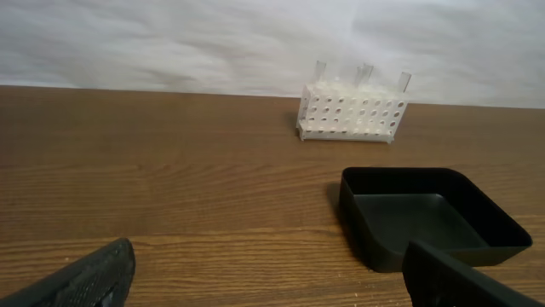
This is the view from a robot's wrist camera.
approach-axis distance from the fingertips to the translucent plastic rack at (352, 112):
15.1 inches
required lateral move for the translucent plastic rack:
Right
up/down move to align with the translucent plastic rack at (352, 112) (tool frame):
2.7 inches down
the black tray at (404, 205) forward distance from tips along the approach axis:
9.4 inches
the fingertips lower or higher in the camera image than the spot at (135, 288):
Higher
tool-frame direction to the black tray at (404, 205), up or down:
Down
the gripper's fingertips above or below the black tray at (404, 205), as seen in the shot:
Below
